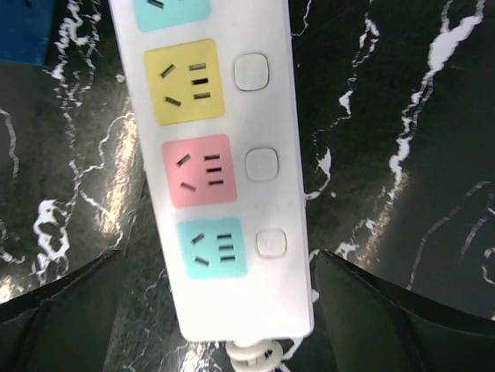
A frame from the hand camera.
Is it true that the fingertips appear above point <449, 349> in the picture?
Yes
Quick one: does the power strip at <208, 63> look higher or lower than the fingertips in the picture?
Higher
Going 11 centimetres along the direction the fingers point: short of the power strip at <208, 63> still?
No
